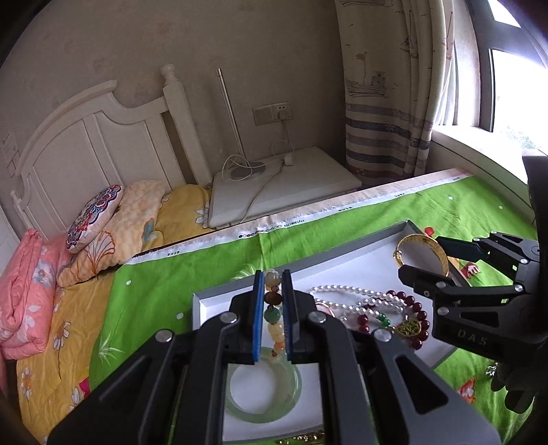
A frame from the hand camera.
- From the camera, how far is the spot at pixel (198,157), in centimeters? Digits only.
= 85.7
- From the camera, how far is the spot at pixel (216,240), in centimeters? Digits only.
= 33.7
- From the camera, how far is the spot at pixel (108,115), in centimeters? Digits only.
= 62.9
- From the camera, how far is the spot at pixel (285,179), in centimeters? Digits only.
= 75.5
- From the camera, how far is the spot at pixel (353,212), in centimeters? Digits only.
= 32.6
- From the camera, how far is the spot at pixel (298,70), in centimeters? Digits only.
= 74.2
